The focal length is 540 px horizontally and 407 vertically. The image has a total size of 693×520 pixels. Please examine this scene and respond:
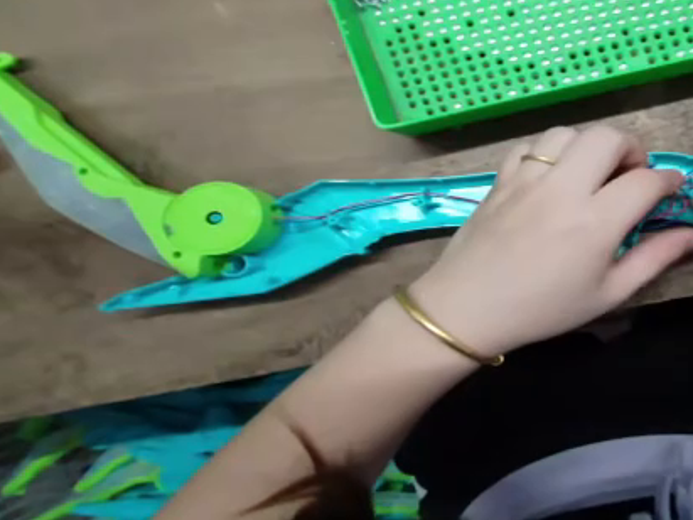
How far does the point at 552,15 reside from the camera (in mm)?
230

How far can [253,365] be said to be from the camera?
0.34 m

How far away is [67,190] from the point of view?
331mm

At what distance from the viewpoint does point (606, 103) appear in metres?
0.23

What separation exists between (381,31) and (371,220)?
122 mm

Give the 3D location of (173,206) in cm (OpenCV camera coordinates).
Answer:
(-7.5, -3.5, 30.3)

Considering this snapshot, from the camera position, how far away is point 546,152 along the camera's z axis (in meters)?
0.20

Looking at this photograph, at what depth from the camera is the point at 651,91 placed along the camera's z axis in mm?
224

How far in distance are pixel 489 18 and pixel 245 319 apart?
237mm

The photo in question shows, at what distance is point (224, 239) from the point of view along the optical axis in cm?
29.4

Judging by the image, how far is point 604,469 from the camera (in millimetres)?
299

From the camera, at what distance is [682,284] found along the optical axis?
233 mm

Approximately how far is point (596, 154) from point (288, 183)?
0.561ft

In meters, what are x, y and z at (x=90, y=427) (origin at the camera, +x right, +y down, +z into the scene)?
(-0.328, 0.303, 0.996)

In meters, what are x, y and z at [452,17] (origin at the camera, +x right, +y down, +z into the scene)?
(0.046, -0.153, 0.250)
